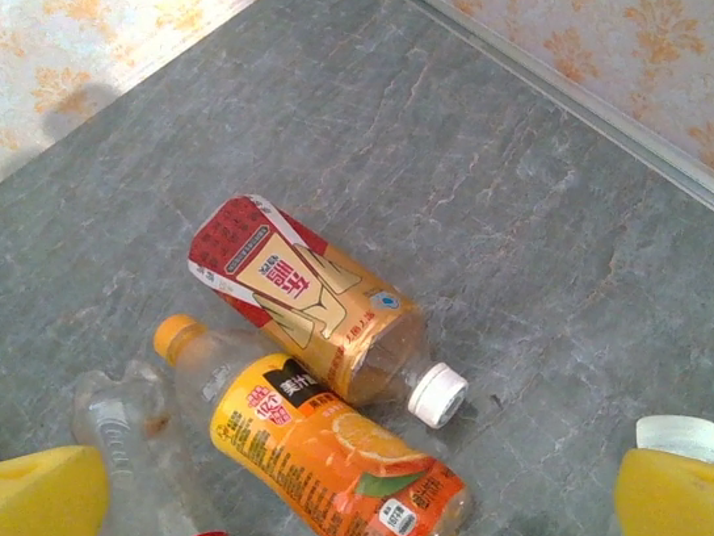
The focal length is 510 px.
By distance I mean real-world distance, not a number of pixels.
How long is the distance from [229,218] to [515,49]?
319 mm

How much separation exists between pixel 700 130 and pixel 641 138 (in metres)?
0.046

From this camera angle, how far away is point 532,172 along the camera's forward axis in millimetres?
344

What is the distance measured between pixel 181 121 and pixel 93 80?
0.111 m

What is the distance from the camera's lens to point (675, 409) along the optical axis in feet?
0.839

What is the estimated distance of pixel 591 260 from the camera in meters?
0.304

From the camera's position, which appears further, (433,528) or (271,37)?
(271,37)

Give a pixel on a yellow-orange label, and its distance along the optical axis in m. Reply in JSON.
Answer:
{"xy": [330, 472], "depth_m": 0.230}

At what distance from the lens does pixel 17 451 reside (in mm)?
360

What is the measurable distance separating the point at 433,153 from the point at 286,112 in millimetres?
143

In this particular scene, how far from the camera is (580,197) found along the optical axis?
12.81 inches

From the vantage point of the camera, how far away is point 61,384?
37.7cm

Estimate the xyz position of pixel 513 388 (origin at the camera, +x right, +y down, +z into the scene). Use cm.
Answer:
(8.7, 6.7, 28.4)

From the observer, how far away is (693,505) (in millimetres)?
72

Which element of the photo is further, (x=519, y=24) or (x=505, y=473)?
(x=519, y=24)

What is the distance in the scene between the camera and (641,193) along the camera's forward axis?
31.5 cm

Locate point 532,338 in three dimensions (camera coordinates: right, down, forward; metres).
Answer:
(0.101, 0.040, 0.293)
